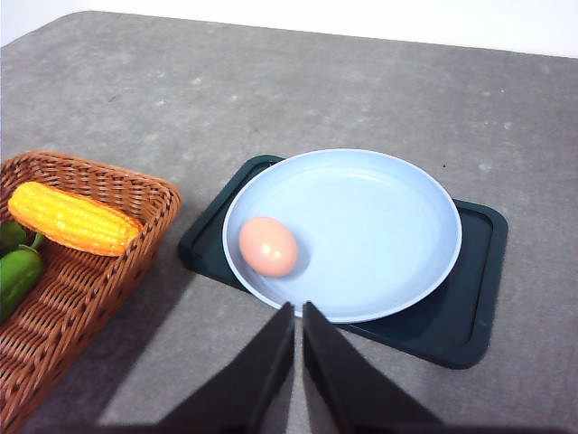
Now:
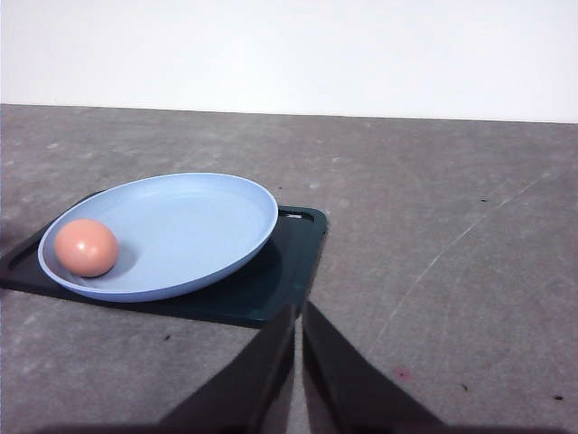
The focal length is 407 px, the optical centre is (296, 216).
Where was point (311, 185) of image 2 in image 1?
[481, 166]
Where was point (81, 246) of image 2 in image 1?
[266, 250]
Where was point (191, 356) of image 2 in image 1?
hidden
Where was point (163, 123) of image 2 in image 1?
[302, 53]
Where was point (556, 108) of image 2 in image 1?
out of view
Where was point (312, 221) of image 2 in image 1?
[491, 227]
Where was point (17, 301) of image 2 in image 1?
[206, 288]
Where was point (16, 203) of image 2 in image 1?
[179, 161]
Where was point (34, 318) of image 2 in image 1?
[224, 312]
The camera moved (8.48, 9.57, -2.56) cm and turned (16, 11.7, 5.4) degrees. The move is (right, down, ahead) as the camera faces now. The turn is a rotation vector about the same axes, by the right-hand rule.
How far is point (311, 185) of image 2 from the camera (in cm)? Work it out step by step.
Same point in image 1: (481, 166)
Lens distortion: small
With the camera's turn undone = (481, 166) rotated by (-16, -11.7, -5.4) degrees = (388, 268)
Shift in y = 268 - 185 = 83 px
Pixels from centre = 268 - 216 = 52 px
Depth = (focal length * move down - pixels from centre * move ahead) / shift = (407 * 9.57 - 52 * (-2.56)) / 83 = (3894.99 - (-133.12)) / 83 = 4028.11 / 83 = 48.5 cm
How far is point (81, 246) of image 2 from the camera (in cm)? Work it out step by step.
Same point in image 1: (266, 250)
Lens distortion: small
With the camera's turn undone = (266, 250) rotated by (-16, -11.7, -5.4) degrees = (184, 382)
Shift in y = 382 - 246 = 136 px
Pixels from centre = 382 - 216 = 166 px
Depth = (focal length * move down - pixels from centre * move ahead) / shift = (407 * 9.57 - 166 * (-2.56)) / 136 = (3894.99 - (-424.96)) / 136 = 4319.95 / 136 = 31.8 cm
